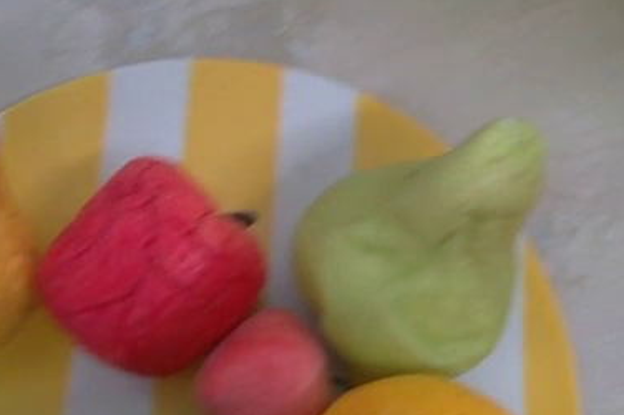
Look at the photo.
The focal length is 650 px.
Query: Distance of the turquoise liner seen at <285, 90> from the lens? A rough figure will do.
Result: No turquoise liner visible
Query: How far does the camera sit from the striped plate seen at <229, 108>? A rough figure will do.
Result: 25 cm
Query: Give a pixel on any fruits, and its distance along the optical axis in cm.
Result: <151, 264>, 17 cm
